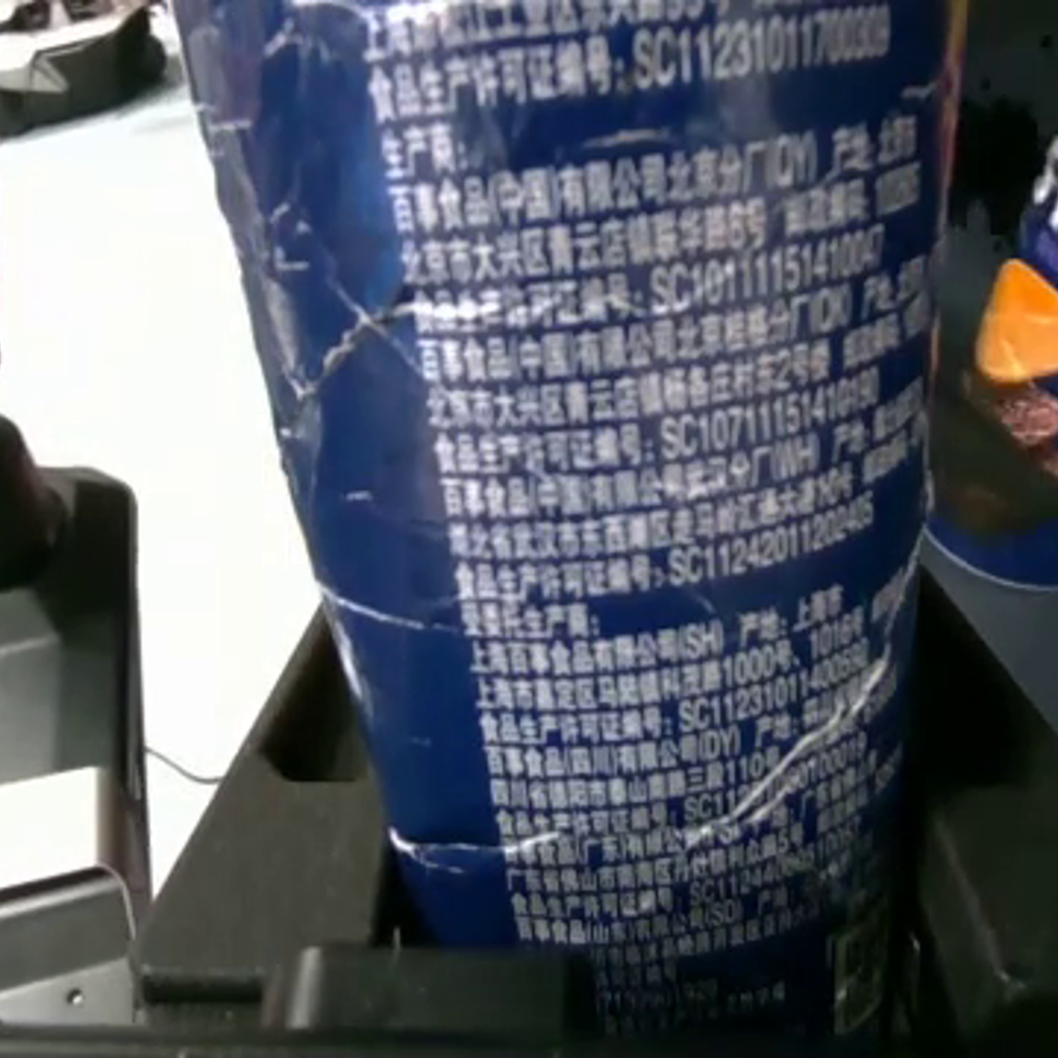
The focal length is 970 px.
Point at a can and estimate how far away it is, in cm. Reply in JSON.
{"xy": [586, 201], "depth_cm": 5.4}
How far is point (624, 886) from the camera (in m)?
0.07
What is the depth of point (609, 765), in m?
0.07
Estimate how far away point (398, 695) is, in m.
0.07
